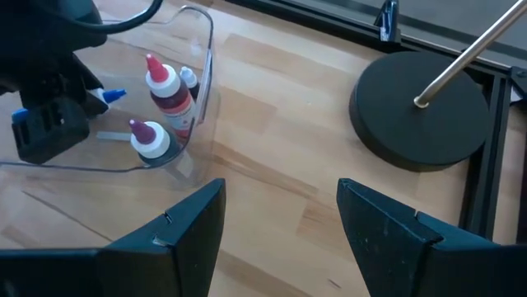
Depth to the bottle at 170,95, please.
20.2 centimetres or so.

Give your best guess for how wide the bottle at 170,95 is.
Roughly 2.7 centimetres.

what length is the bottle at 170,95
6.5 centimetres end to end.

